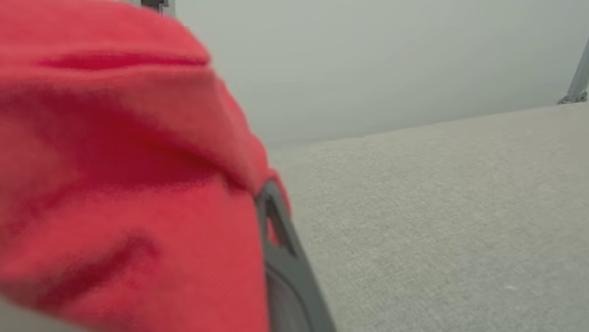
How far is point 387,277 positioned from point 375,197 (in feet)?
0.314

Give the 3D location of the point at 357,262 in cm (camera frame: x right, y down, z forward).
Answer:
(4.2, 6.5, 29.3)

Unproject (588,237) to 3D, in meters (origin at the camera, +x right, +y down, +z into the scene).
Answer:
(0.215, 0.052, 0.330)

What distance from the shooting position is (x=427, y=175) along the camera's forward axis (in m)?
0.401

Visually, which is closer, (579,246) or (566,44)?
(579,246)

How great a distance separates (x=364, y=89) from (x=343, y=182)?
18.96 inches

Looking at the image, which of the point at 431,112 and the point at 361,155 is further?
the point at 431,112

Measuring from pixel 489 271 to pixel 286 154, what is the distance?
0.217m

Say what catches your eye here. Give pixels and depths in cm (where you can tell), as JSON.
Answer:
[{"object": "seat", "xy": [566, 252], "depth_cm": 31.1}, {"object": "cloth", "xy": [44, 165]}]

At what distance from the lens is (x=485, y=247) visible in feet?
1.024

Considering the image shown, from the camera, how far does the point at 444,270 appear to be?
28.9cm

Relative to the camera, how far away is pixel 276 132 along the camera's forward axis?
2.551 feet

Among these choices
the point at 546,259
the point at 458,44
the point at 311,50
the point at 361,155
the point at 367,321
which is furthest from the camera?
the point at 458,44

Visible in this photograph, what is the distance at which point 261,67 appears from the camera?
27.54 inches

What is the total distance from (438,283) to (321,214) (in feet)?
0.326

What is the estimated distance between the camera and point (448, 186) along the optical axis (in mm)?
385

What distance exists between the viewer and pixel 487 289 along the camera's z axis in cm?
27.6

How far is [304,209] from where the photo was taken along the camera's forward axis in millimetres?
346
